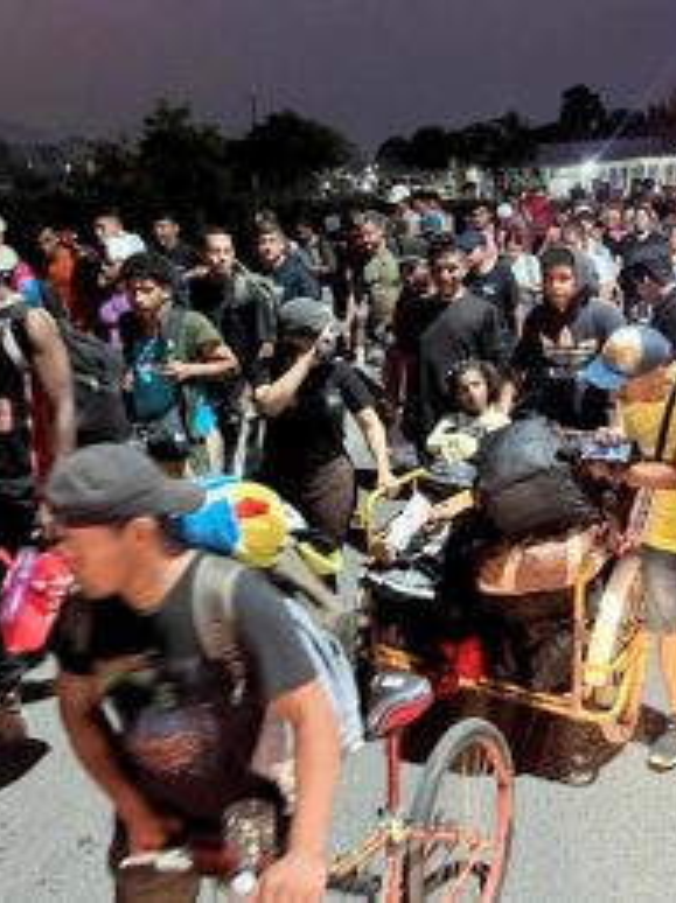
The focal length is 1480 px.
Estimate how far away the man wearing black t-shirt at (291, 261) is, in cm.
577.3
